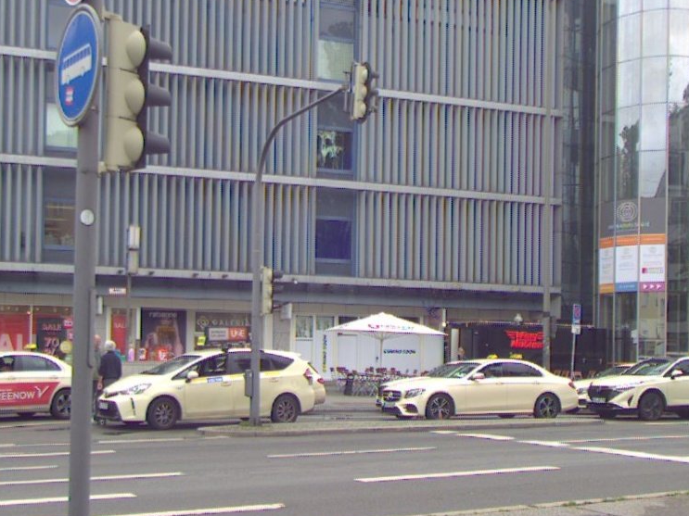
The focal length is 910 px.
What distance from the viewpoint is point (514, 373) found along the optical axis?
21774 millimetres

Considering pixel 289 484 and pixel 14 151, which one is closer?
pixel 289 484

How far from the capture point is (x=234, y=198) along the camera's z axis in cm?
3822

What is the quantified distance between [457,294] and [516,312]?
525cm

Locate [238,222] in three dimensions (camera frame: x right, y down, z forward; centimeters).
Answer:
(-440, -141, 3795)

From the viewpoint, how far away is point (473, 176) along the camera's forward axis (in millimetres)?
41999

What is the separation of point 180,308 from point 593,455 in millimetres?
28534

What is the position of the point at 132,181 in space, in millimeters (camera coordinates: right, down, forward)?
(-8452, -2914, 36158)

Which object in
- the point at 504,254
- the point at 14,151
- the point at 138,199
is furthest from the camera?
the point at 504,254

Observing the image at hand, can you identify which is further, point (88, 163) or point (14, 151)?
point (14, 151)

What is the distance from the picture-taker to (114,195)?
36264 millimetres

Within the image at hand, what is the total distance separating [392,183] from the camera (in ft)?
132

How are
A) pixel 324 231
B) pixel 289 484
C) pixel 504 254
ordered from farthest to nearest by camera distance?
pixel 504 254 > pixel 324 231 > pixel 289 484

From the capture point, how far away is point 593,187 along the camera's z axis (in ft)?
134

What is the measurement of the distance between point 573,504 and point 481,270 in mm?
34271

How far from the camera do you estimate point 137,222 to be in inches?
1450

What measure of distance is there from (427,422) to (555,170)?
27651 mm

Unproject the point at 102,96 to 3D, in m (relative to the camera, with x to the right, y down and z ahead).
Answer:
(-1.40, -0.89, 5.30)

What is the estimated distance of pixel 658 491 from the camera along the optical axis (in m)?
8.78

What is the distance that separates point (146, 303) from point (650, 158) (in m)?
21.9

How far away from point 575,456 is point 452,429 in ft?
13.9

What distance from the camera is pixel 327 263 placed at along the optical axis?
130 ft

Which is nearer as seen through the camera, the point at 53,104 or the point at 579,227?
the point at 53,104
